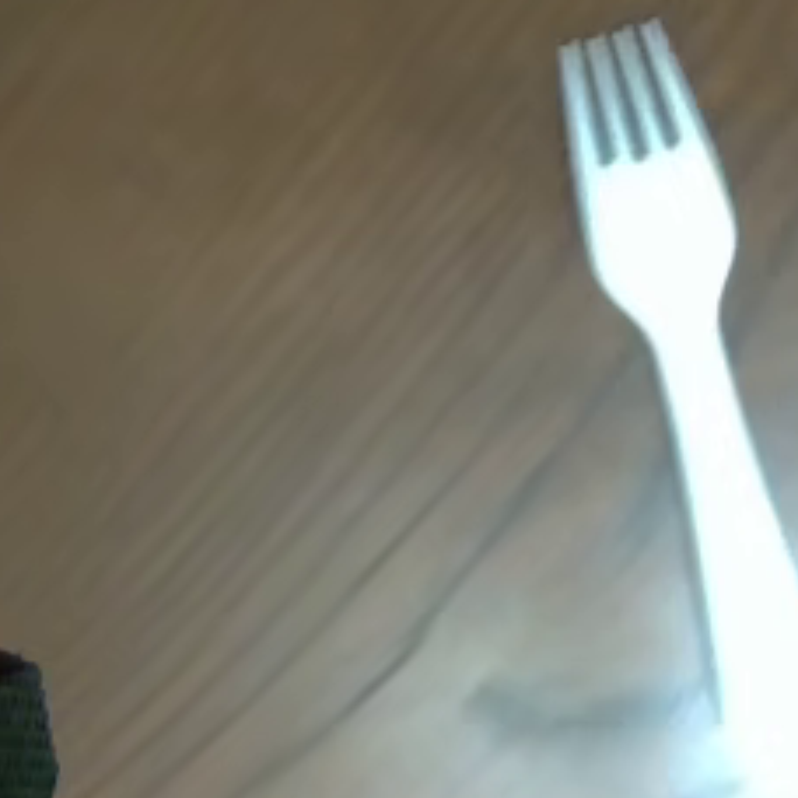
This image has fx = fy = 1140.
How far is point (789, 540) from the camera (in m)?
0.24
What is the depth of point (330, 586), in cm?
24.2
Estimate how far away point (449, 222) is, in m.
0.22
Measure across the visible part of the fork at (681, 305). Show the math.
Physical size ≈ 14.7 cm
Endpoints: (604, 37), (797, 706)
Apparent size = sqrt((797 - 604)^2 + (706 - 37)^2) = 696 px
